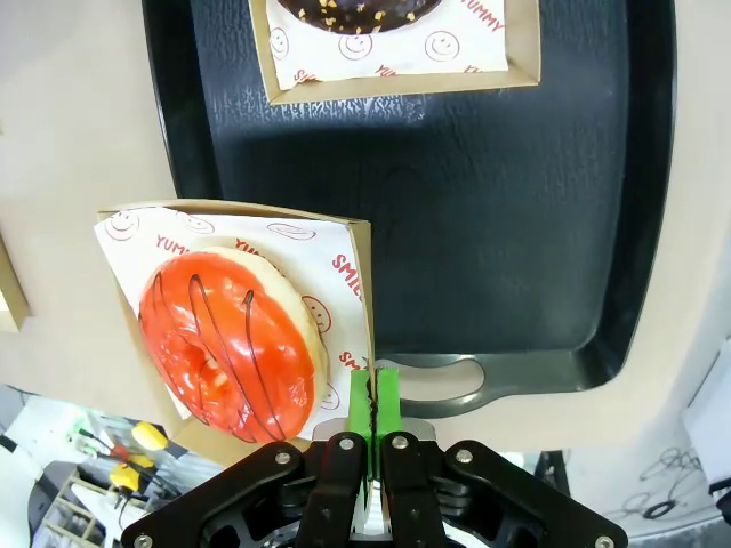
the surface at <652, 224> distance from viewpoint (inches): 7.8
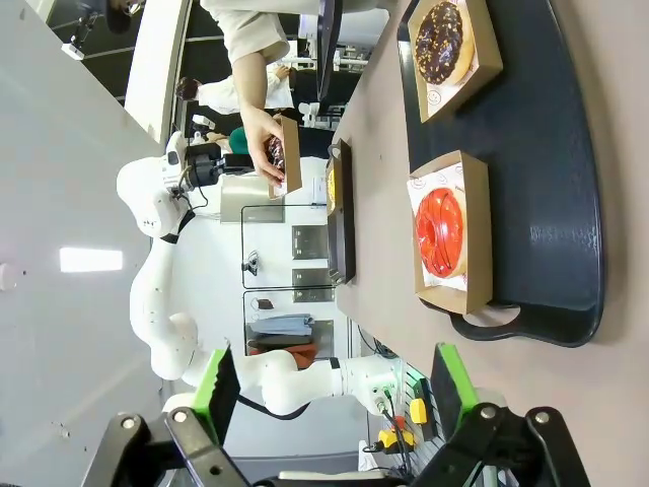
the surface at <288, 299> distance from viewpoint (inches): 166.6
